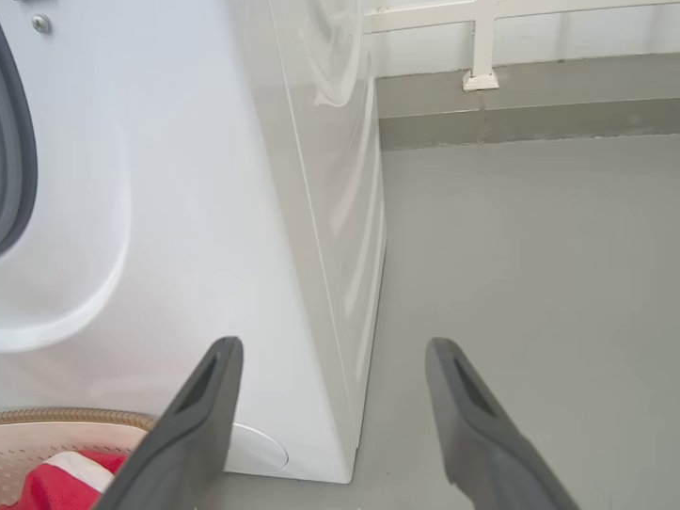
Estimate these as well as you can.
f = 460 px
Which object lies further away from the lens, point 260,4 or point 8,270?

point 8,270

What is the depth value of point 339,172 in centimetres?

35.5

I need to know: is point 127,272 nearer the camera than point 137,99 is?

No

